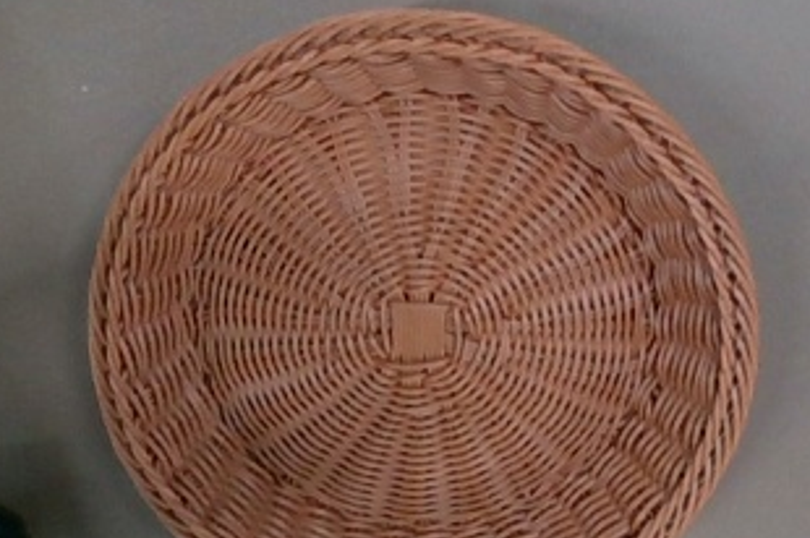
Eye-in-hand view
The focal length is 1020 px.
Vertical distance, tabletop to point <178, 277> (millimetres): 21
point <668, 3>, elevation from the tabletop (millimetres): 0
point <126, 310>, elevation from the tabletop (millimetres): 49
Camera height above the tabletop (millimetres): 471
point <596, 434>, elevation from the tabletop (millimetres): 16
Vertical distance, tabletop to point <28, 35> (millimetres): 0
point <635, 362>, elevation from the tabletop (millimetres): 16
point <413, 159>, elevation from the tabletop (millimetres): 15
